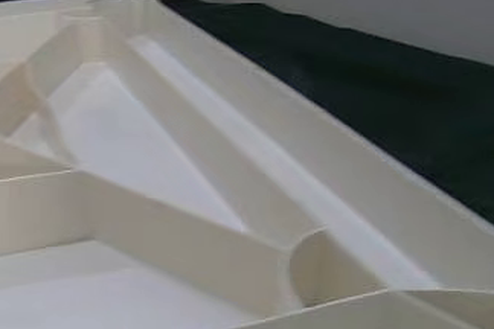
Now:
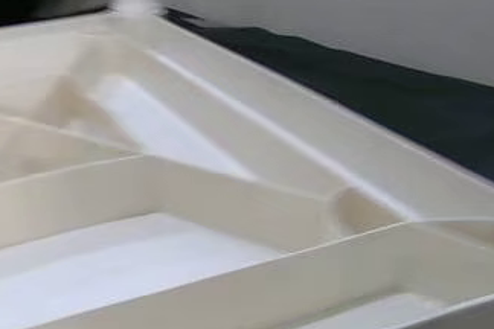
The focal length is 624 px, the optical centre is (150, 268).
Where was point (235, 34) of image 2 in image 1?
[234, 11]
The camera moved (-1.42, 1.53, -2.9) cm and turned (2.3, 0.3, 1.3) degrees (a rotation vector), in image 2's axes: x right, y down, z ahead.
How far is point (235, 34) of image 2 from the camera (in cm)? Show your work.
Same point in image 1: (234, 11)
Lens distortion: small
Without the rotation = (234, 11) rotated by (-2.3, -0.3, -1.3) degrees = (224, 38)
Disparity in x = 224 - 235 = -11 px
Pixels from centre = 224 - 150 = 74 px
Depth = (focal length × move right - pixels from centre × move ahead) / disparity = (624 × (-1.42) - 74 × (-2.9)) / (-11) = (-886.08 - (-214.6)) / (-11) = -671.48 / (-11) = 61.0 cm
